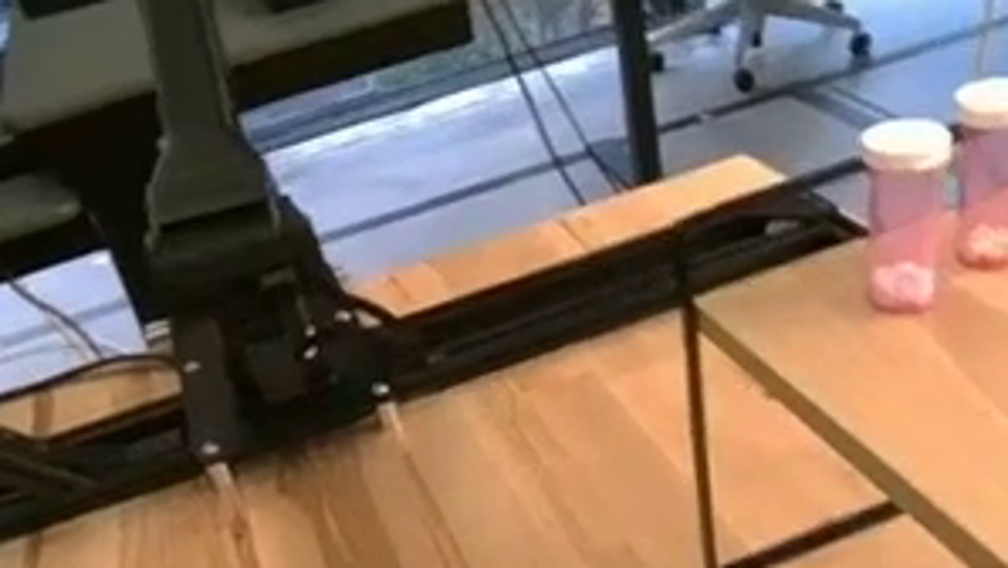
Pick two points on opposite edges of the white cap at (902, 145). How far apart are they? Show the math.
Actual size ≈ 2.8 cm
Endpoints: (864, 145), (952, 145)
Size in pixels = 952 - 864 = 88 px
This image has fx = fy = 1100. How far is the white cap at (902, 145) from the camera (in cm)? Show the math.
Depth = focal length × actual size / size in pixels = 1100 × 2.8 / 88 = 35.0 cm
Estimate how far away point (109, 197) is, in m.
0.936
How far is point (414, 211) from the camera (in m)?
3.006
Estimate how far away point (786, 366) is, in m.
0.373
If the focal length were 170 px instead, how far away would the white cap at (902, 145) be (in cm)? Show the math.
Depth = focal length × actual size / size in pixels = 170 × 2.8 / 88 = 5.4 cm
